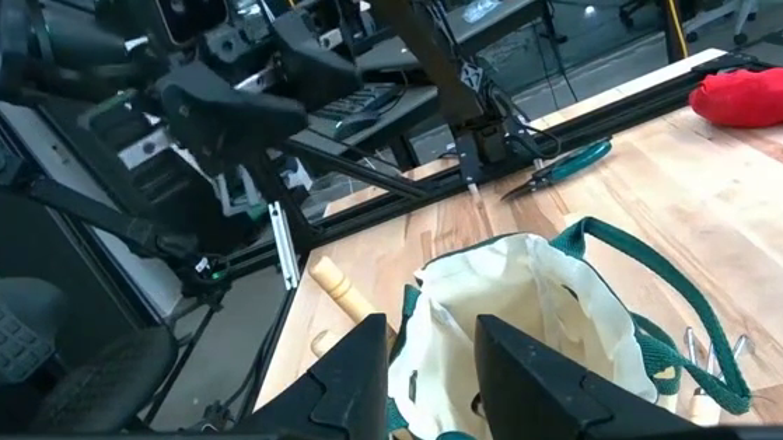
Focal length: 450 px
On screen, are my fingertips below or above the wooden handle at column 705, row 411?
The fingertips appear above the wooden handle at column 705, row 411 in the image.
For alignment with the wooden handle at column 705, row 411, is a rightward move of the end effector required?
yes
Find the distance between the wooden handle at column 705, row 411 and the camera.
Its depth is about 0.307 metres.
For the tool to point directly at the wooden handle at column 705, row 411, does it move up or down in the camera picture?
Camera frame says down.
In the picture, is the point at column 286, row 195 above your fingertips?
Yes.
